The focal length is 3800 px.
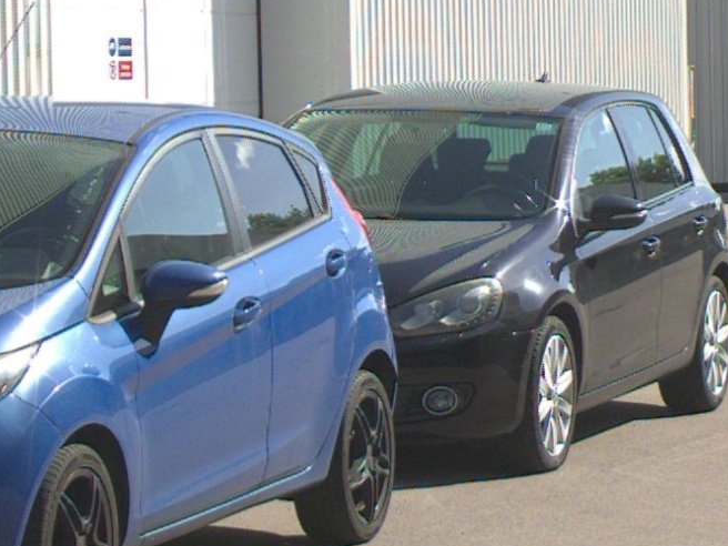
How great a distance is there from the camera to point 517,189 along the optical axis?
17269 mm

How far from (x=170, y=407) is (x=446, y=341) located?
3688 millimetres

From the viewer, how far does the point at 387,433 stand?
12537 millimetres

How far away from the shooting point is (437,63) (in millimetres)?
27510

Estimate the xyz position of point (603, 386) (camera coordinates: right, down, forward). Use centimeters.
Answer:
(94, 44, 1498)

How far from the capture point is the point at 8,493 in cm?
981

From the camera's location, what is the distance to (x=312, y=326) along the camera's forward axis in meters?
11.7

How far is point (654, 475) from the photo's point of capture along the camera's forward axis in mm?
14786

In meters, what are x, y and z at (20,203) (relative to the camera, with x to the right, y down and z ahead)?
(-1.17, -0.24, 12.99)

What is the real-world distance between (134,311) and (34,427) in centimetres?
93

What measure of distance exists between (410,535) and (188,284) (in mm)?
2420

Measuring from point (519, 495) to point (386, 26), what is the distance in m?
12.6

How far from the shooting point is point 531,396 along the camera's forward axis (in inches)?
564

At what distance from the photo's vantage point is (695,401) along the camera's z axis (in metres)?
17.1

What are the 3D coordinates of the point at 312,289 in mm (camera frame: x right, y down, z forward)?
(-158, 49, 11746)

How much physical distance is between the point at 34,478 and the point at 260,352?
61.8 inches

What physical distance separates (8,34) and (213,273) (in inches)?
399

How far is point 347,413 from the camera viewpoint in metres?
12.1
